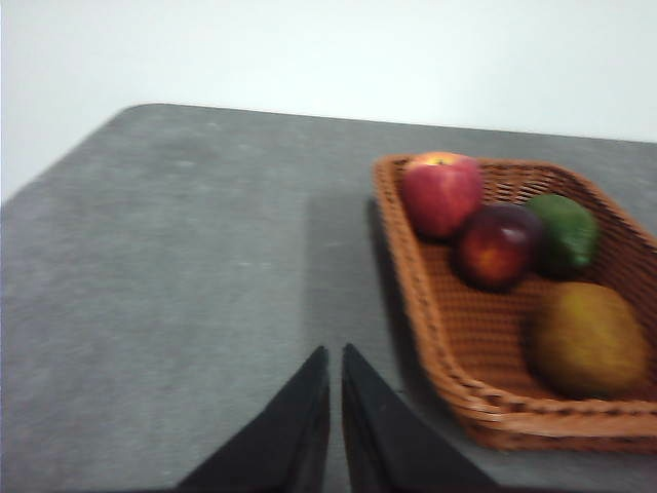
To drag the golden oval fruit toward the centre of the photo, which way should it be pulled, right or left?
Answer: Left
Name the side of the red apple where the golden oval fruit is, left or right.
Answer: Right
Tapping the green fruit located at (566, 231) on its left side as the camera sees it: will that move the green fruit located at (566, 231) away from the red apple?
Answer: Yes
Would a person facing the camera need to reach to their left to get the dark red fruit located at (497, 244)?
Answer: Yes
